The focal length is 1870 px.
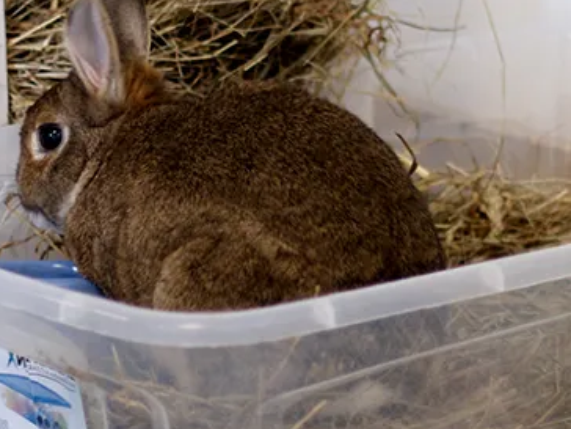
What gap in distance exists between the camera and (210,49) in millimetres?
2341

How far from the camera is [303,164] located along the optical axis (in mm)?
1877

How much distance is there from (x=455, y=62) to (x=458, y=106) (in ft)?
0.21

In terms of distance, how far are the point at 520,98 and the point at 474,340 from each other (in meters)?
1.04

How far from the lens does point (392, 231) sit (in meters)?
1.87

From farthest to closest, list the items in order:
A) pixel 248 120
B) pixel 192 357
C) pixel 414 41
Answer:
pixel 414 41 → pixel 248 120 → pixel 192 357

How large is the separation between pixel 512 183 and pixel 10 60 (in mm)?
743

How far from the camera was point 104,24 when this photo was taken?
2.00 m

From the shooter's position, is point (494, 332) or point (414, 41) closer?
point (494, 332)

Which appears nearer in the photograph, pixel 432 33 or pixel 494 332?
pixel 494 332

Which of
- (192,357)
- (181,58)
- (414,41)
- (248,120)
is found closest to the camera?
(192,357)

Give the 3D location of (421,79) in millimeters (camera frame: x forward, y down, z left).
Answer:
(2705, -196, -197)

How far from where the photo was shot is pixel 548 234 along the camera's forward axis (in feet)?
8.07

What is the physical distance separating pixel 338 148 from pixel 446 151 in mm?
834

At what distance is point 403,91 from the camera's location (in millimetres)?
2699

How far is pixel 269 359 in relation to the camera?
1.66 metres

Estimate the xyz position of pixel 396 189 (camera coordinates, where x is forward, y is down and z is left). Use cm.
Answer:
(191, -3, -11)

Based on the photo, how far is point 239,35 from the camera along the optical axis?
236cm

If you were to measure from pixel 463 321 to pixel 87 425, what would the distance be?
0.37 meters

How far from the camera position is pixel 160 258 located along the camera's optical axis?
6.10ft

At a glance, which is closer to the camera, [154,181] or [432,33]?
[154,181]

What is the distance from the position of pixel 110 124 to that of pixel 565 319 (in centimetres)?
57

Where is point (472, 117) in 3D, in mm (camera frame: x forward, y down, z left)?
(2746, -143, -276)
